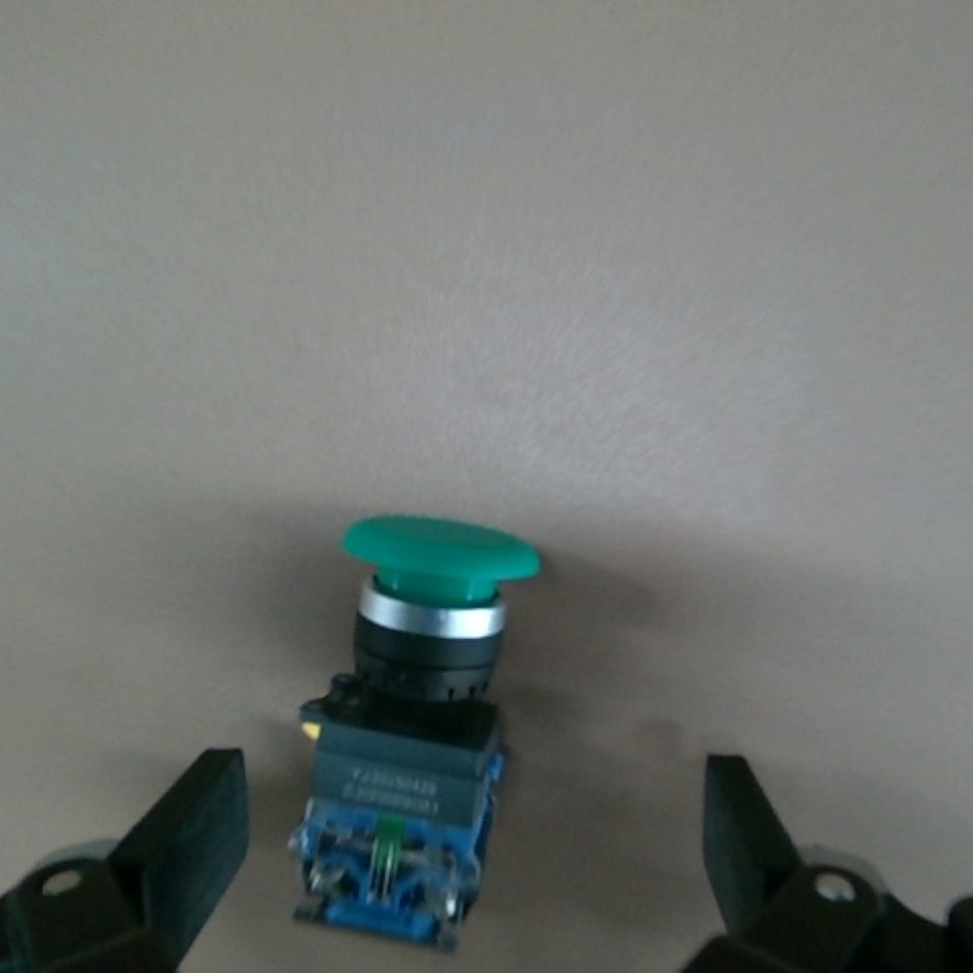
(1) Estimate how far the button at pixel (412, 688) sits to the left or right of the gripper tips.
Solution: left 1.2 cm
